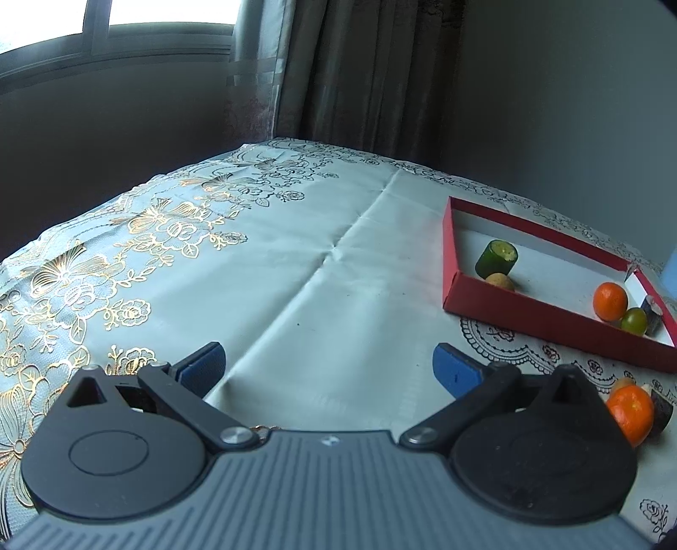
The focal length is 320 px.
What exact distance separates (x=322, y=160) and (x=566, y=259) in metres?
0.405

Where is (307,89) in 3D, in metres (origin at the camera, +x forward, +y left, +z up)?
(0.671, 0.056, 0.433)

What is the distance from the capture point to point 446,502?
0.041 m

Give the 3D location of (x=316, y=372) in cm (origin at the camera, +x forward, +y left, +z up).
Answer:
(16.6, 0.8, -5.6)

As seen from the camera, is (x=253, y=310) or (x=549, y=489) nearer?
(x=549, y=489)

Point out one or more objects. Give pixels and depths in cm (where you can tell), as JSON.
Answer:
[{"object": "small tan fruit", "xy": [500, 281]}, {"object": "orange tangerine", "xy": [609, 301]}, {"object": "tablecloth", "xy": [296, 271], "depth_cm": 24.3}, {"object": "green round fruit", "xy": [634, 321]}, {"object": "green cucumber stub", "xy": [496, 258], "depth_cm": 25.3}]

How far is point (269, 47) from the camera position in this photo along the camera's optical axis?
58.5 cm

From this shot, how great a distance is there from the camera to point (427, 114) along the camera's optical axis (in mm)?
1102

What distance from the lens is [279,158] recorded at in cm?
51.3

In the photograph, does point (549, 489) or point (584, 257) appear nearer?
point (549, 489)

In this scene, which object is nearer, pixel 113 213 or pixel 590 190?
pixel 113 213

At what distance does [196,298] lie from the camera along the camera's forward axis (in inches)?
7.85

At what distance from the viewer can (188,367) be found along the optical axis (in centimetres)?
10.4

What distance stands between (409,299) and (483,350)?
0.068 metres

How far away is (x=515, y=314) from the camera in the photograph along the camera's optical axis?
0.669 feet

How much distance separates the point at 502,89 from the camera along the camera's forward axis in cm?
95.7

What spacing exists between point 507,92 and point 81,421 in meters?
1.377

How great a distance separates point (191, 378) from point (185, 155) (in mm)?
767
